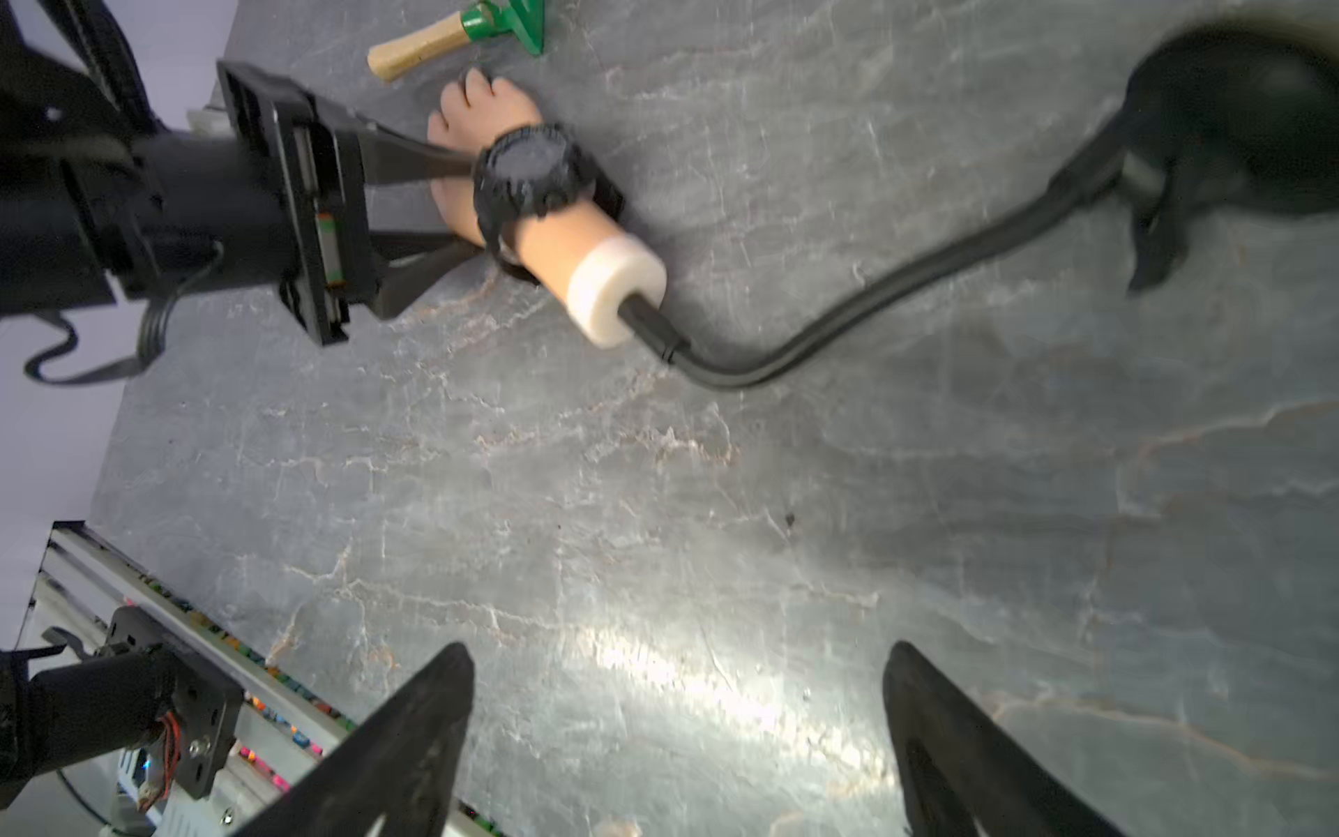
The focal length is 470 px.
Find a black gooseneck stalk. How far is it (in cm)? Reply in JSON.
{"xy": [870, 303], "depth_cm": 20.4}
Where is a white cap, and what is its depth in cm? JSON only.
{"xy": [615, 289], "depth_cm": 21.7}
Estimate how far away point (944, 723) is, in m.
0.074
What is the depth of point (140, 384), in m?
0.469
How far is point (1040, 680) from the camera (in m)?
0.164
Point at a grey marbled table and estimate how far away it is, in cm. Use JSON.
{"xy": [651, 508], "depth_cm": 23.1}
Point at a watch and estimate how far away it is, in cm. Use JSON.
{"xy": [533, 170], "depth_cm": 22.5}
